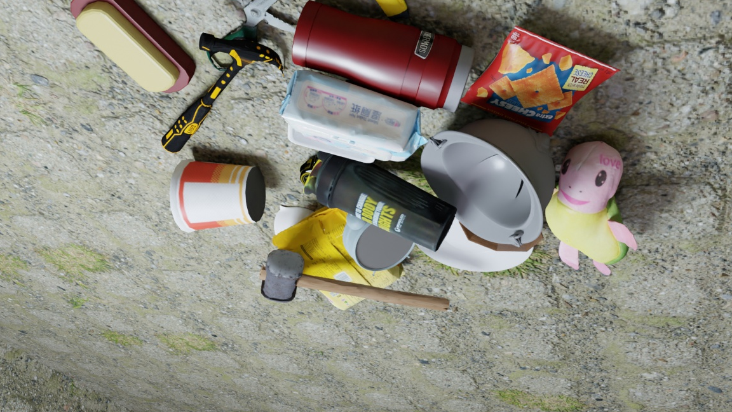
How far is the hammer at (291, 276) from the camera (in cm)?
99.4
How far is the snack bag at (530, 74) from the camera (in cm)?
69.3
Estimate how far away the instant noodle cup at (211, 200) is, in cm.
98.4
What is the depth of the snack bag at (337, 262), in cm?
105.5
